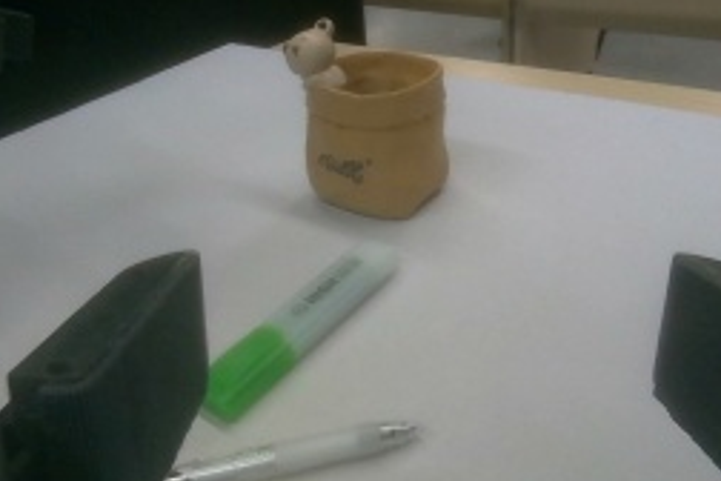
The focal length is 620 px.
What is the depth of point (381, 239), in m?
0.34
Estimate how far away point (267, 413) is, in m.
0.25
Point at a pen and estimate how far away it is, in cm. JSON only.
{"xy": [270, 462], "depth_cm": 22.2}
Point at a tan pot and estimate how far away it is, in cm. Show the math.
Pixel: (376, 147)
Edge pixels: (377, 52), (377, 216)
Size in pixels = 216 − 52 = 164 px
Real size ≈ 9.5 cm
Depth = focal length × real size ÷ size in pixels = 620 × 9.5 ÷ 164 = 35.9 cm
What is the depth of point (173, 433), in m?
0.08
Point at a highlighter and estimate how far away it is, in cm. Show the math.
Pixel: (250, 367)
Edge pixels: (279, 309), (314, 347)
Size in pixels = √((314 − 279)² + (347 − 309)²) = 52 px
Real size ≈ 2.3 cm
Depth = focal length × real size ÷ size in pixels = 620 × 2.3 ÷ 52 = 27.4 cm
